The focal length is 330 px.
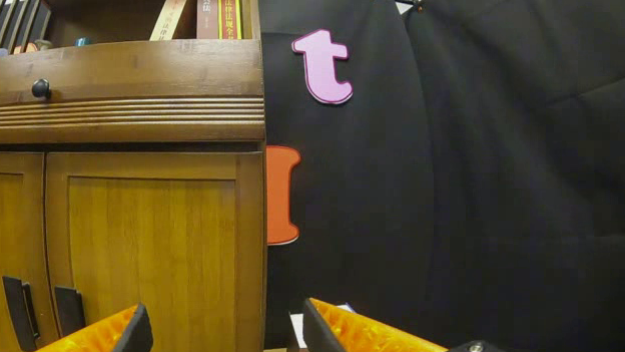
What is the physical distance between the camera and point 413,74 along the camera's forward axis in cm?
107.4

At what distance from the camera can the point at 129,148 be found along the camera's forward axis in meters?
0.34

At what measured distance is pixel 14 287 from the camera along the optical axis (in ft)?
0.82

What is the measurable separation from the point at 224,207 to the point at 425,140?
855 mm

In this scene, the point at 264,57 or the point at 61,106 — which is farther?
the point at 264,57

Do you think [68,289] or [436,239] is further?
[436,239]

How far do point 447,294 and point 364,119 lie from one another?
69.1cm

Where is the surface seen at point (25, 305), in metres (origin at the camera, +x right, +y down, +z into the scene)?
(-0.346, 0.208, 0.257)

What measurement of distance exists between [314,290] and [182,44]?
0.81m

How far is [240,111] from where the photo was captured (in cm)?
36.4

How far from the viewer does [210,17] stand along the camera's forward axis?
0.53 metres

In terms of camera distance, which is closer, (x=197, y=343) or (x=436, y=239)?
(x=197, y=343)

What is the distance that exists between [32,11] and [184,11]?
1.716 feet

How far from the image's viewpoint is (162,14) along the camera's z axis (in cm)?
50.4

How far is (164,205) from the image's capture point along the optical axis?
34.4 cm

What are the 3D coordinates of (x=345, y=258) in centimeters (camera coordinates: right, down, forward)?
(10.8, 27.5, 93.5)

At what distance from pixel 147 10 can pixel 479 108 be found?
1035 millimetres

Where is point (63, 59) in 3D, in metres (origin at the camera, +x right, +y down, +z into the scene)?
(-0.316, -0.176, 0.300)

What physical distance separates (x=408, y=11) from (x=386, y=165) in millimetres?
759

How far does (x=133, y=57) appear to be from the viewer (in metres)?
0.33

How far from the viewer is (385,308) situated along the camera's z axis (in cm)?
95.4
